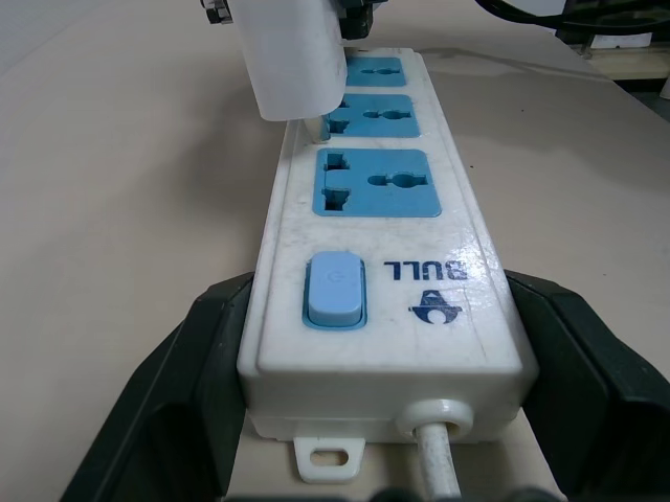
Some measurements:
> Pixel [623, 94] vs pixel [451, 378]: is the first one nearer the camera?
no
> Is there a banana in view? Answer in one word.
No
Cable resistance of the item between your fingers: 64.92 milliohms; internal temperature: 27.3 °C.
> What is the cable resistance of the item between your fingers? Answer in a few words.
64.92 milliohms
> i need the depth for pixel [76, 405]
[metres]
0.10
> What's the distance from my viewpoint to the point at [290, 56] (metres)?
0.09
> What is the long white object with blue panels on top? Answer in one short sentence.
It is a power strip.
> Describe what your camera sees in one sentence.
A white power strip with blue sockets and a blue switch lies on a pale tabletop between two dark gripper fingers, with a white object above some of the sockets.
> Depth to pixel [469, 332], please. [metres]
0.08
